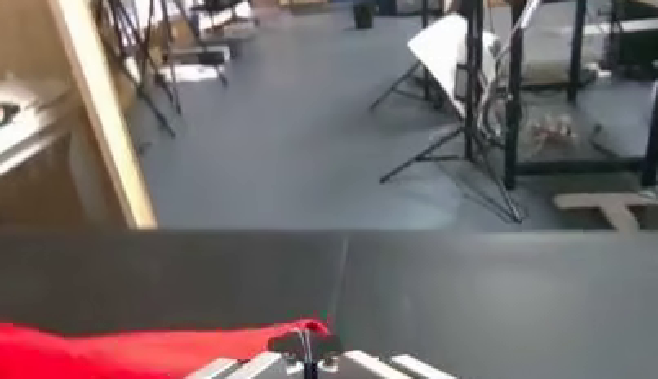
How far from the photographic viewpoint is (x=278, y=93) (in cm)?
384.2

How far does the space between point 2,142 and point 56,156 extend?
0.247 meters

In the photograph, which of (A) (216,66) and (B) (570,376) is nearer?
(B) (570,376)

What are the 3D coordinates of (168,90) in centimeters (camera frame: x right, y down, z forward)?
(-121.0, -74.3, 398.4)

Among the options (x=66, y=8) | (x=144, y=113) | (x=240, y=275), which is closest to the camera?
(x=240, y=275)

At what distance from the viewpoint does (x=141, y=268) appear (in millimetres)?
455

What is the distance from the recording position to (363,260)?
0.433m

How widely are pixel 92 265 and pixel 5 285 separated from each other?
0.079m

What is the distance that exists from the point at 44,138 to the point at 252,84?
3235 mm

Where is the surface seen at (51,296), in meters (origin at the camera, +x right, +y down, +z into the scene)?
(-0.235, 0.090, 0.429)

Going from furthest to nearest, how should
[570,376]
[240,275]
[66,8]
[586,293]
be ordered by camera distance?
1. [66,8]
2. [240,275]
3. [586,293]
4. [570,376]

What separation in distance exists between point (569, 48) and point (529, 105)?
0.967 metres

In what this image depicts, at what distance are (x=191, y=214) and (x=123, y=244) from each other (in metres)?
1.873

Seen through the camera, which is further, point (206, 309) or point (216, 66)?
point (216, 66)

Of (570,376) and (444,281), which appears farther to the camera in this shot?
(444,281)

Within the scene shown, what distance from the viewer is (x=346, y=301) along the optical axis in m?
0.389

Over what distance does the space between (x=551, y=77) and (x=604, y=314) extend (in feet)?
10.527

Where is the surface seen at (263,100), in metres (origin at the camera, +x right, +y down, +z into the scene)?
(-0.459, -0.612, 3.719)

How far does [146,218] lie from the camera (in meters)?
1.175

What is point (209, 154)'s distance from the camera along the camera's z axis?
2.942 metres

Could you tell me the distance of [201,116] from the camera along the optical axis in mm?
3558

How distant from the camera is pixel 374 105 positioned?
331.5cm

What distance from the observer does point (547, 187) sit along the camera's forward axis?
214.8 centimetres
